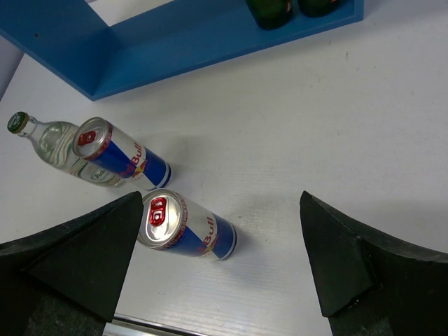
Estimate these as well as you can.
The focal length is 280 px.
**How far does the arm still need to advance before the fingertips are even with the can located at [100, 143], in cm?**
12.9 cm forward.

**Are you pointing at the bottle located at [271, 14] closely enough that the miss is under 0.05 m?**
Nope

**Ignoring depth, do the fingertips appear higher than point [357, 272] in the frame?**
Yep.

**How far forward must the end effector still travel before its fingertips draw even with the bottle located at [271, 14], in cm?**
35.8 cm forward.

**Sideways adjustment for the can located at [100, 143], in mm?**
I'd say 137 mm left.

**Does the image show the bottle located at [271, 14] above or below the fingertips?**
In the image, the bottle located at [271, 14] is above the fingertips.

